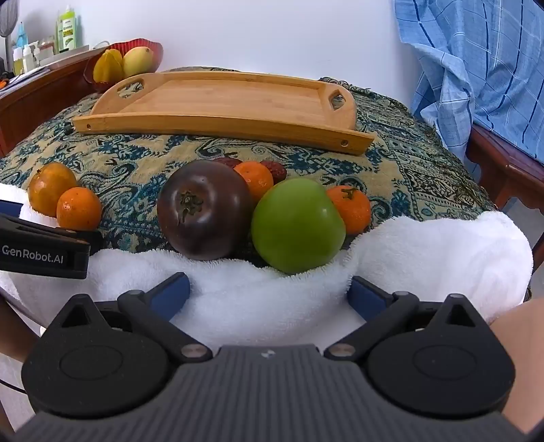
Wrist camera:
To set a cup down as far from the blue plaid cloth near (x=454, y=92) as possible, which side of the image should it go on, right or left? Format: JSON -> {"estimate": "left"}
If the arm picks up objects in order from the left of the image to the right, which does it grab first, the dark purple tomato near (x=204, y=206) or the green tomato near (x=297, y=226)? Format: JSON -> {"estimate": "the dark purple tomato"}
Were the green tomato near (x=297, y=226) swapped with the dark purple tomato near (x=204, y=206), would the green tomato near (x=297, y=226) move toward the left side of the frame? Format: JSON -> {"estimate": "yes"}
